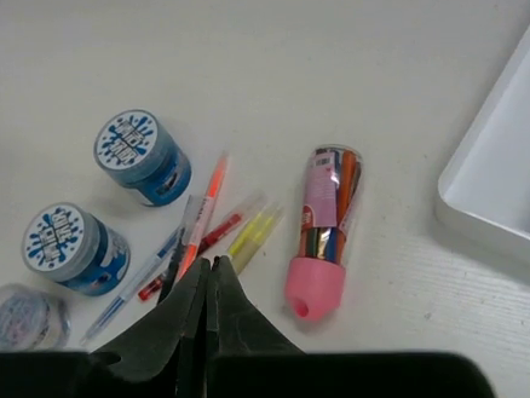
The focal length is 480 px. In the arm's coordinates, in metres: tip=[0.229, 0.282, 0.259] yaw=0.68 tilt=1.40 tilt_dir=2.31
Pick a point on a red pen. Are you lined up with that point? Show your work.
Red pen: pixel (253, 205)
Where the gripper would land if lowered vertically: (331, 382)
Gap right in the picture ≈ -0.051 m
Gap up in the picture ≈ 0.149 m
Picture right, in the arm's axes = (cos(yaw), sin(yaw)) = (cos(0.68), sin(0.68)) = (0.778, 0.629)
Picture up, in the arm's axes = (-sin(yaw), cos(yaw)) = (-0.629, 0.778)
Move = gap right * picture right + gap up * picture up = -0.051 * (0.778, 0.629) + 0.149 * (-0.629, 0.778) = (-0.133, 0.084) m
Goal = tip + move = (0.229, 0.282) + (-0.133, 0.084) = (0.096, 0.366) m
Distance to move = sqrt((-0.133)^2 + 0.084^2) = 0.157 m
Lined up (within 0.02 m)? 0.157 >= 0.02, so no
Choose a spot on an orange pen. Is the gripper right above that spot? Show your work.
Orange pen: pixel (218, 177)
Where the gripper would land if lowered vertically: (331, 382)
Gap right in the picture ≈ -0.081 m
Gap up in the picture ≈ 0.180 m
Picture right, in the arm's axes = (cos(yaw), sin(yaw)) = (cos(0.68), sin(0.68)) = (0.778, 0.629)
Picture up, in the arm's axes = (-sin(yaw), cos(yaw)) = (-0.629, 0.778)
Move = gap right * picture right + gap up * picture up = -0.081 * (0.778, 0.629) + 0.180 * (-0.629, 0.778) = (-0.176, 0.089) m
Goal = tip + move = (0.229, 0.282) + (-0.176, 0.089) = (0.053, 0.371) m
Distance to move = sqrt((-0.176)^2 + 0.089^2) = 0.197 m
Lined up (within 0.02 m)? 0.197 >= 0.02, so no
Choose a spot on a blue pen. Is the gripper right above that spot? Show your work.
Blue pen: pixel (132, 287)
Where the gripper would land if lowered vertically: (331, 382)
Gap right in the picture ≈ -0.161 m
Gap up in the picture ≈ 0.087 m
Picture right, in the arm's axes = (cos(yaw), sin(yaw)) = (cos(0.68), sin(0.68)) = (0.778, 0.629)
Picture up, in the arm's axes = (-sin(yaw), cos(yaw)) = (-0.629, 0.778)
Move = gap right * picture right + gap up * picture up = -0.161 * (0.778, 0.629) + 0.087 * (-0.629, 0.778) = (-0.180, -0.034) m
Goal = tip + move = (0.229, 0.282) + (-0.180, -0.034) = (0.049, 0.248) m
Distance to move = sqrt((-0.180)^2 + (-0.034)^2) = 0.183 m
Lined up (within 0.02 m)? 0.183 >= 0.02, so no
